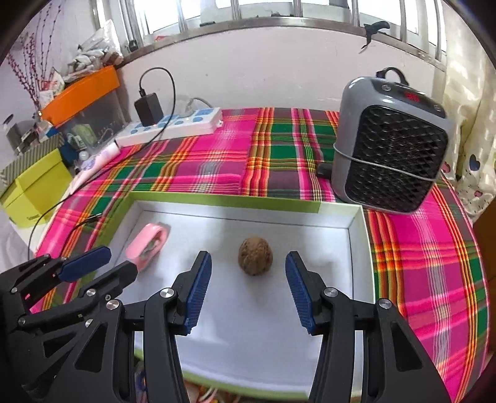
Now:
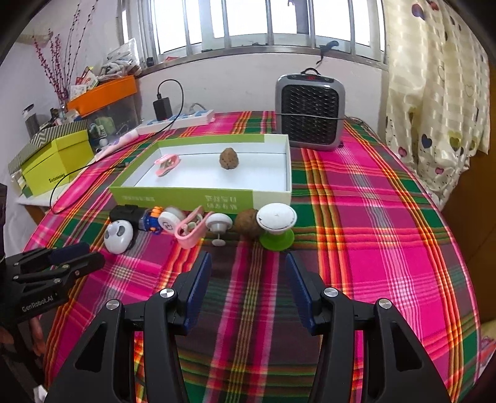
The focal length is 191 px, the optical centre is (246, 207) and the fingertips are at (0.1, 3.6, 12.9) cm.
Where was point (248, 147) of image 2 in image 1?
[288, 218]
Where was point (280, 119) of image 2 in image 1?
[347, 166]
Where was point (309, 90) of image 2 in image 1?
[406, 121]
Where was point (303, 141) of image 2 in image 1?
[373, 205]
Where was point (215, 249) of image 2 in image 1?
out of view
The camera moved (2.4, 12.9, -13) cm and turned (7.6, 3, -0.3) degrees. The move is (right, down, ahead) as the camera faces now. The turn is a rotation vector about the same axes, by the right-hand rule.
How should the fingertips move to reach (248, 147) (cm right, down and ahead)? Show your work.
Match in image 1: (288, 218)
Lens distortion: small
Without the rotation = (288, 218) rotated by (-7.6, -3, 0.3) degrees = (278, 244)
Disparity in y = 244 − 147 = 97 px
Pixels from centre = 244 − 207 = 37 px
Depth = (focal length × move down − pixels from centre × move ahead) / disparity = (191 × 12.9 − 37 × (-13)) / 97 = (2463.9 − (-481)) / 97 = 2944.9 / 97 = 30.4 cm
Right of the camera ≈ 0.2 cm
Down from the camera ≈ -9.9 cm
From the fingertips = (right, down, depth) − fingertips = (0.2, -9.9, 30.4) − (0.1, 3.6, 12.9) = (0.1, -13.5, 17.5) cm
Between the fingers? no
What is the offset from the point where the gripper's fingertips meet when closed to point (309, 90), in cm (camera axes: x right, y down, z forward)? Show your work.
Match in image 1: (406, 121)
Lens distortion: too large to triangulate
Depth ≈ 24.1 cm
Right of the camera ≈ 9.6 cm
Down from the camera ≈ -18.0 cm
From the fingertips = (right, down, depth) − fingertips = (9.6, -18.0, 24.1) − (0.1, 3.6, 12.9) = (9.5, -21.6, 11.2) cm
Between the fingers? no
